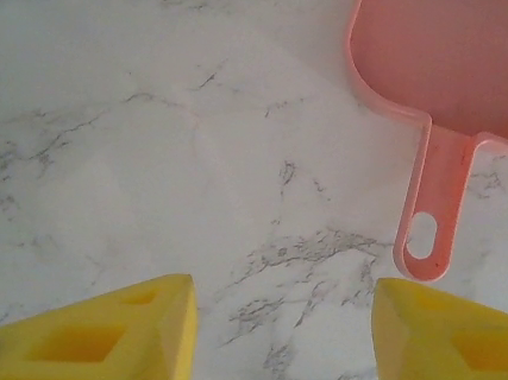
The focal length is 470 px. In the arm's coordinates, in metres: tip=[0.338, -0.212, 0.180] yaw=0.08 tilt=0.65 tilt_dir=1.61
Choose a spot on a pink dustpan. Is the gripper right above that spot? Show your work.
Pink dustpan: at (480, 51)
Spot straight below the gripper: (279, 248)
Error right in the image ~ 0.118 m
Error up in the image ~ 0.115 m
Image right, in the arm's axes = (cos(yaw), sin(yaw)) = (cos(0.08), sin(0.08)) = (0.997, 0.080)
Image up, in the arm's axes = (-sin(yaw), cos(yaw)) = (-0.080, 0.997)
Move = error right * image right + error up * image up = 0.118 * (0.997, 0.080) + 0.115 * (-0.080, 0.997) = (0.108, 0.124) m
Target = tip + move = (0.338, -0.212) + (0.108, 0.124) = (0.446, -0.088) m
Distance to move = sqrt(0.108**2 + 0.124**2) = 0.164 m
Lined up (within 0.02 m)? 0.164 >= 0.02, so no
